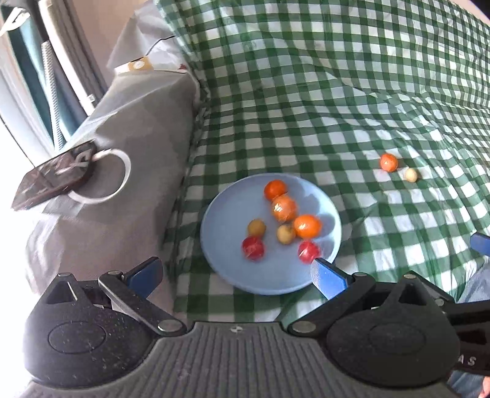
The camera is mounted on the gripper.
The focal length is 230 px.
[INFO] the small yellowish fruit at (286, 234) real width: 2.6 centimetres
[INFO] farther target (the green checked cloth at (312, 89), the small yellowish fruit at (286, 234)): the green checked cloth
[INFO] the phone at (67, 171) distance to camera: 21.7 centimetres
